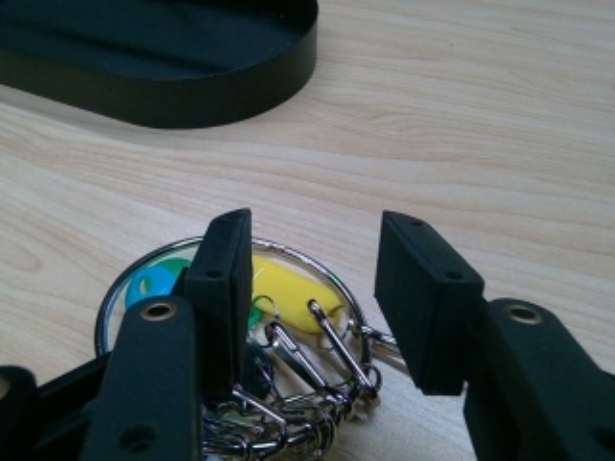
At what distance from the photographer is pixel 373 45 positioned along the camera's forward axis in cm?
28.6

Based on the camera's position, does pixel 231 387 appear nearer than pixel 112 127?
Yes

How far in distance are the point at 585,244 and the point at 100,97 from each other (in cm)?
24.3

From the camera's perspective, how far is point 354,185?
0.198 m

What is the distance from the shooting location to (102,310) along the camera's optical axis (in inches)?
4.93

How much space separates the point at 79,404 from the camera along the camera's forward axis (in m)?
0.063

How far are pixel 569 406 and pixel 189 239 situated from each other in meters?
0.136

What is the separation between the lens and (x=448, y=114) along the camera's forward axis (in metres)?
0.236

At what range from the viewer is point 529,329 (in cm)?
6.7

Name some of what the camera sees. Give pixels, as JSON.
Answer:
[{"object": "metal key ring", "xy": [306, 279]}]

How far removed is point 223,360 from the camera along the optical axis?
75 millimetres

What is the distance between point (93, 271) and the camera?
163 mm

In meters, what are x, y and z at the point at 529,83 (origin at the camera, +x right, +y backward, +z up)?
(0.133, -0.257, 0.088)

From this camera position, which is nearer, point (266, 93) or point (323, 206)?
point (323, 206)

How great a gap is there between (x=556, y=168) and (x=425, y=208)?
7.3 cm

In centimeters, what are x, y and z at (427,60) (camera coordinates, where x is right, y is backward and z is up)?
(7.7, -27.3, 10.9)

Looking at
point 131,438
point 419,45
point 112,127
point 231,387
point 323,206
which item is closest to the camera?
point 131,438
